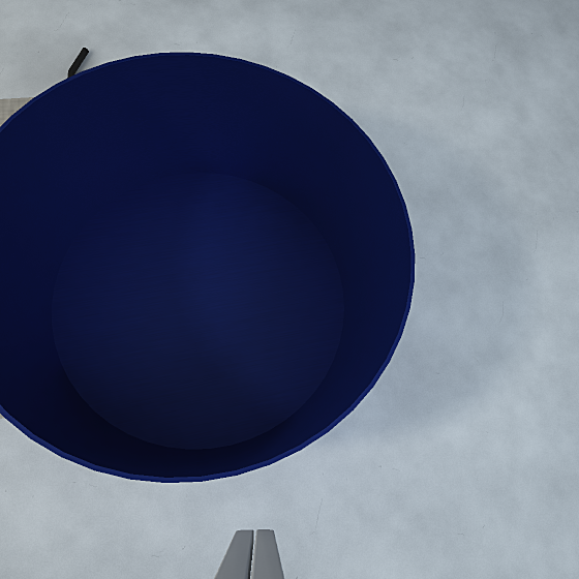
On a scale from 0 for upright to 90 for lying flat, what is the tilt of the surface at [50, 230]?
8°.
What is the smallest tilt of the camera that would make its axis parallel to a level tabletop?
70°.
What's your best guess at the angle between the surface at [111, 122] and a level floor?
86°.
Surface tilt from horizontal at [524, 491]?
0°.
